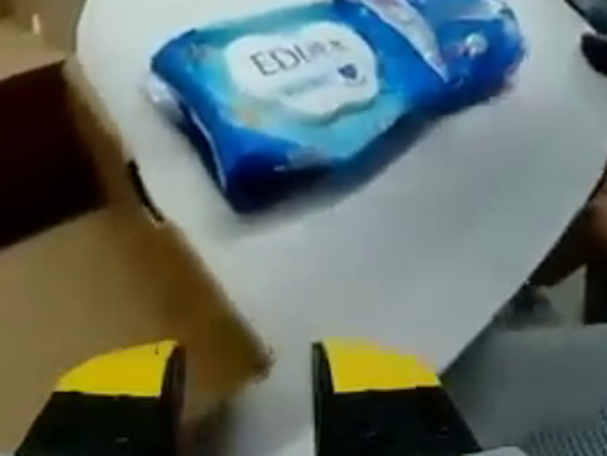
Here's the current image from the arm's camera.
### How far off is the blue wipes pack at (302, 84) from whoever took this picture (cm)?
28.2 centimeters

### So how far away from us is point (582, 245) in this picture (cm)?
80.1 centimeters

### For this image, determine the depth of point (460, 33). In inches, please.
13.7 inches

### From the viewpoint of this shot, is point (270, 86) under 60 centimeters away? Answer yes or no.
yes

